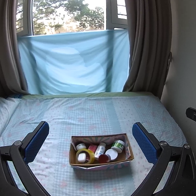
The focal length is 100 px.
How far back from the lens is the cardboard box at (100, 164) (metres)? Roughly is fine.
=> 0.39 metres
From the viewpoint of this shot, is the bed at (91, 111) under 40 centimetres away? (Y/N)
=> N
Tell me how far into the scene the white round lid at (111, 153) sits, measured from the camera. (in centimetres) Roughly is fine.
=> 48 centimetres
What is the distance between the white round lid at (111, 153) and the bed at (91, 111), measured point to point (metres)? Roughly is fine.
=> 0.39 metres
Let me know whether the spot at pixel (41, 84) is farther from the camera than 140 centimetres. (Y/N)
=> N
